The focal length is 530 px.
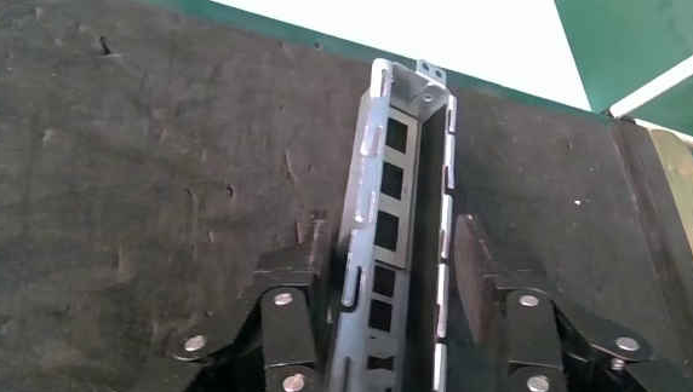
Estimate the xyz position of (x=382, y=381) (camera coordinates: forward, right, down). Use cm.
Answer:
(15.4, 1.1, 5.6)

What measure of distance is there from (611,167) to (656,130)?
0.207 ft

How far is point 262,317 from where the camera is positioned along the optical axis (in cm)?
11.2

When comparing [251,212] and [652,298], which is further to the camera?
[652,298]

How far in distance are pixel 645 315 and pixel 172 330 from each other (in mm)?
220

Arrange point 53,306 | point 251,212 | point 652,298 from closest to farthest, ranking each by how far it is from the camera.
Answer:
1. point 53,306
2. point 251,212
3. point 652,298

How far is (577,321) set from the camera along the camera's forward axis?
110 mm

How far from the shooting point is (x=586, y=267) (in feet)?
0.80

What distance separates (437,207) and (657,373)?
0.309 ft

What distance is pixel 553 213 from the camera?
0.25 metres

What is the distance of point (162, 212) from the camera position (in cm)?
15.6

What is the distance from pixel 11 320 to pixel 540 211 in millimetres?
210

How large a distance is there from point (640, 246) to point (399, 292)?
0.549 ft

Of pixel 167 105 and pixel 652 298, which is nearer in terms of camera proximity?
pixel 167 105

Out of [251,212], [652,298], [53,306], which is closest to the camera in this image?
[53,306]

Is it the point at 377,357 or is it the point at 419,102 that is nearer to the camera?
the point at 377,357

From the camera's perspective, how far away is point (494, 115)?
0.847 feet

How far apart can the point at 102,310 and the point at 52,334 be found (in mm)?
12

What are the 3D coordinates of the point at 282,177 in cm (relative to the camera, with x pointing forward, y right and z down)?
(18.3, -2.2, -0.6)

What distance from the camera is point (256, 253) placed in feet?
0.54

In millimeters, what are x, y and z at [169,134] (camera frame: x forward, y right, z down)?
(168, -55, -19)

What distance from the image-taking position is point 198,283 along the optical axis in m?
0.15

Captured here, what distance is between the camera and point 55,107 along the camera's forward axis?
0.504ft
